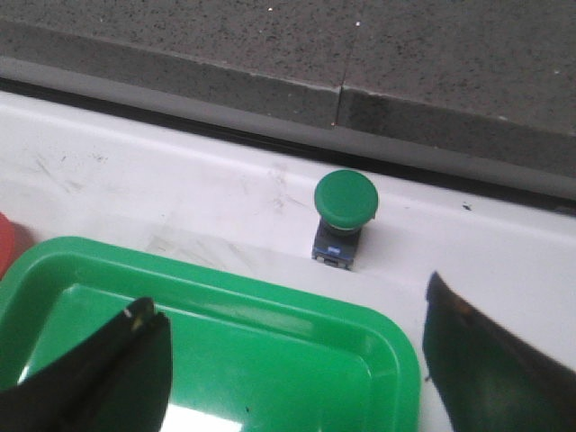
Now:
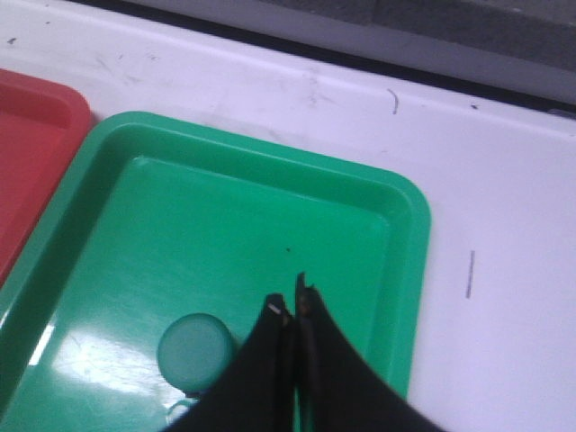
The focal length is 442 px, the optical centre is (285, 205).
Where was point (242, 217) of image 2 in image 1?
[190, 361]
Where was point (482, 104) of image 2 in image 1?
[476, 204]
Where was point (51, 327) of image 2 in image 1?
out of view
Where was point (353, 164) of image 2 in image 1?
[318, 298]
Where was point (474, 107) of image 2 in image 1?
[467, 208]
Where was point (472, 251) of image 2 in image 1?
hidden
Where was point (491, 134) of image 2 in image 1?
[486, 241]
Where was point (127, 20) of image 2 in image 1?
[74, 114]
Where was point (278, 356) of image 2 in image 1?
on the gripper
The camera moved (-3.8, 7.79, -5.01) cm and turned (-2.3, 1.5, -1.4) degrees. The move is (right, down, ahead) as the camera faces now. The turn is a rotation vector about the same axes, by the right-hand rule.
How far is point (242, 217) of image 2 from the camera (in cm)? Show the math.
Same point in image 1: (190, 361)
Lens distortion: small
With the camera's turn undone = (190, 361) rotated by (2.3, -1.5, 1.4) degrees = (176, 340)
Disparity in y = 340 - 217 = 123 px
Pixels from centre = 340 - 205 = 135 px
Depth = (focal length · move down - pixels from centre · move ahead) / disparity = (442 · 7.79 - 135 · (-5.01)) / 123 = (3443.18 - (-676.35)) / 123 = 4119.53 / 123 = 33.5 cm
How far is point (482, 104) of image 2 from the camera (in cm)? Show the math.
Same point in image 1: (476, 204)
Lens distortion: small
With the camera's turn undone = (476, 204) rotated by (2.3, -1.5, 1.4) degrees = (463, 191)
Disparity in y = 191 - 104 = 87 px
Pixels from centre = 191 - 205 = -14 px
Depth = (focal length · move down - pixels from centre · move ahead) / disparity = (442 · 7.79 - (-14) · (-5.01)) / 87 = (3443.18 - 70.14) / 87 = 3373.04 / 87 = 38.8 cm
